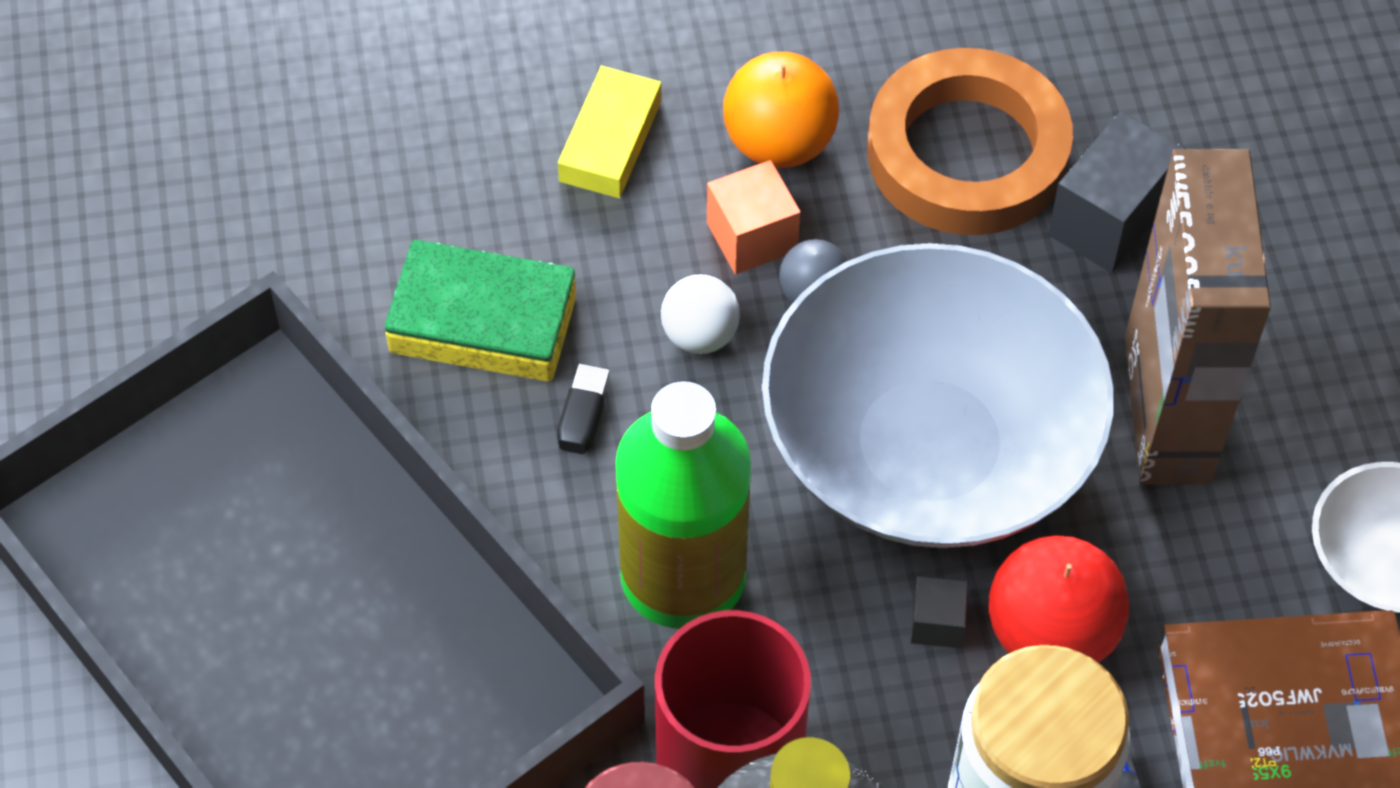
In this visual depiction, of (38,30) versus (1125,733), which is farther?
(38,30)

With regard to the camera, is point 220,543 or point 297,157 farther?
point 297,157

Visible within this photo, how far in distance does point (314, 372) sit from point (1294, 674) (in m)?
0.545

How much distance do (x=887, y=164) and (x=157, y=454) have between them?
436mm

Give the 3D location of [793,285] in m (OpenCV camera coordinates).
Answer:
(0.051, -0.059, 1.481)

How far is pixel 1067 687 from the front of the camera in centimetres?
122.3

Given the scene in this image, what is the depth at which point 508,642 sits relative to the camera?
1396 millimetres

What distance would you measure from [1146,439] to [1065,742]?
266 mm

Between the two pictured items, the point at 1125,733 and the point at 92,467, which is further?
the point at 92,467

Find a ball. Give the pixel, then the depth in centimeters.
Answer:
(700,314), 145.8 centimeters

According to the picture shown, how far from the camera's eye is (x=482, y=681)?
1.384 metres

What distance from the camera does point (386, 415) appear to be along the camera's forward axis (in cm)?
141.8

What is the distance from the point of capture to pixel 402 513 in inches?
56.49

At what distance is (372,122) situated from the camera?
1573 millimetres

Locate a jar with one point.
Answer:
(1043, 724)

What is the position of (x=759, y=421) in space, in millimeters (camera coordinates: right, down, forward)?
(32, 15, 1469)

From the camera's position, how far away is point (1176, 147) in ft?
4.935

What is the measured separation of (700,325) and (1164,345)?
0.250m

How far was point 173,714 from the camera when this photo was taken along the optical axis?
137.4 centimetres
